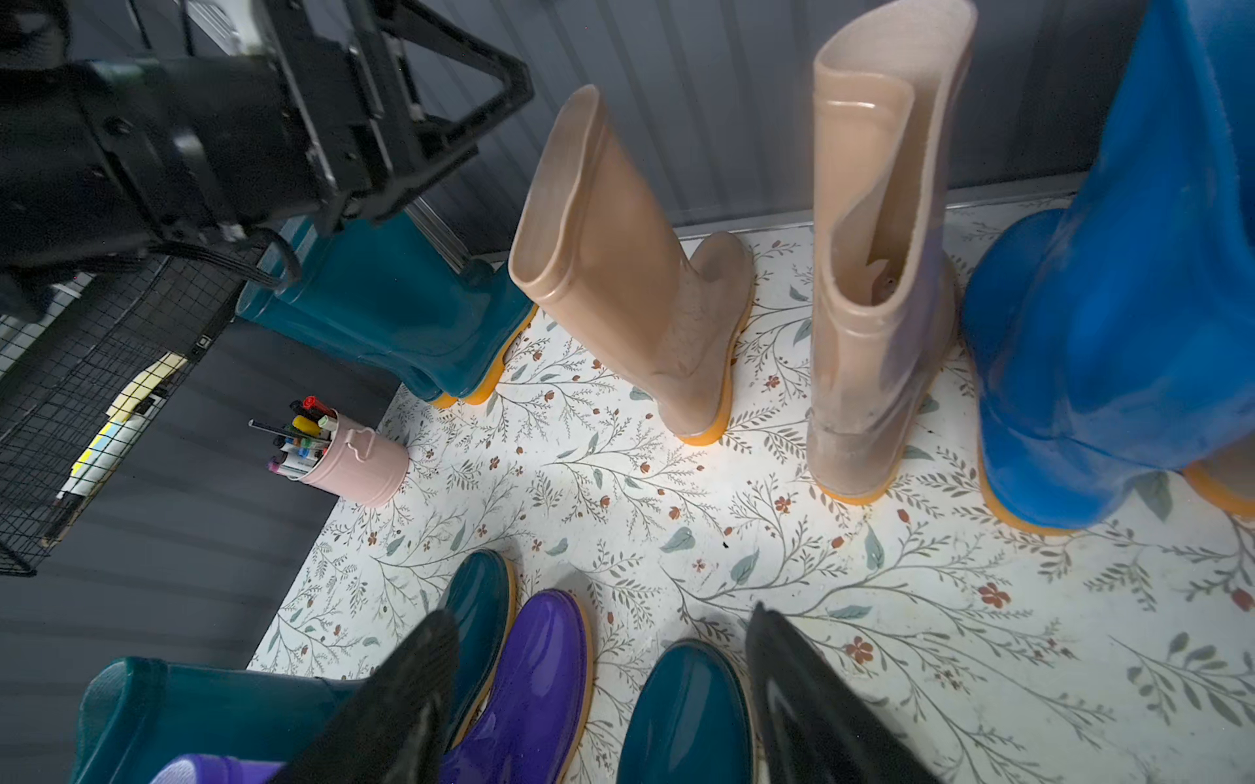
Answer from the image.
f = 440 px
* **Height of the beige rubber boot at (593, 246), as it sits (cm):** 26.9
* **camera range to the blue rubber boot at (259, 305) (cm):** 45.5
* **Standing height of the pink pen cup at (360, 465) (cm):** 10.2
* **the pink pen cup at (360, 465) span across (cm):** 10.5
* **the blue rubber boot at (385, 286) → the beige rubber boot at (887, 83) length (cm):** 48.3
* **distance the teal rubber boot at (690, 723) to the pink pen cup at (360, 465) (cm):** 48.4
